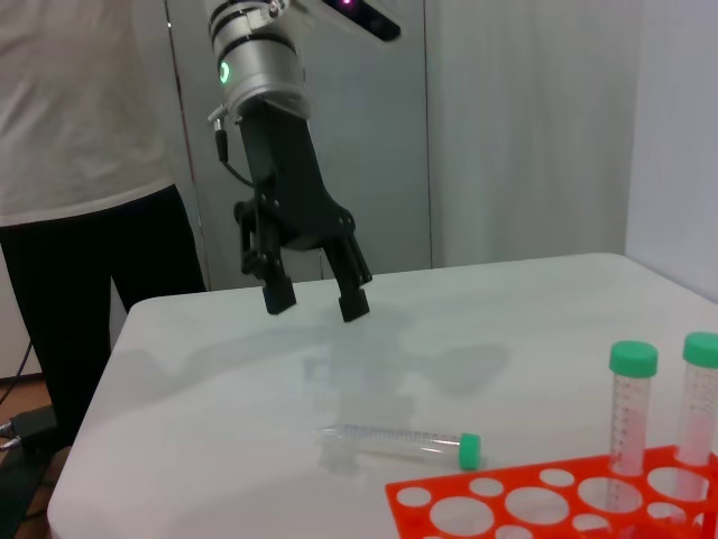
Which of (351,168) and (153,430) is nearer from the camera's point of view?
(153,430)

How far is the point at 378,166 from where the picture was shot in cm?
165.5

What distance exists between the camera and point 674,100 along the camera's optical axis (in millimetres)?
744

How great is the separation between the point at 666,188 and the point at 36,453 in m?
1.233

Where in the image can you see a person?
(66,112)

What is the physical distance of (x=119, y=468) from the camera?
1.443ft

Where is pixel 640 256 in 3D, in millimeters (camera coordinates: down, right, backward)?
(-18, 333, -834)

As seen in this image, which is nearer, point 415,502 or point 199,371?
point 415,502

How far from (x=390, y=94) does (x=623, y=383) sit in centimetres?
135.3

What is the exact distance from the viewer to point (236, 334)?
636 mm

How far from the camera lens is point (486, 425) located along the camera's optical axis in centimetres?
48.3

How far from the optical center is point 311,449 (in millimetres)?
456

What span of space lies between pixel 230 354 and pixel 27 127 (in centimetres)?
62.1

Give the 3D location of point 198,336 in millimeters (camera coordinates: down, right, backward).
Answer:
(61, -156, -631)

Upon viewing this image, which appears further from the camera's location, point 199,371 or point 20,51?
point 20,51

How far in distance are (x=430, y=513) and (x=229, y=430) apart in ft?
0.688

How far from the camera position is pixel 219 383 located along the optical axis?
0.546 meters

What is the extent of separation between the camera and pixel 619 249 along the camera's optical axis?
0.901m
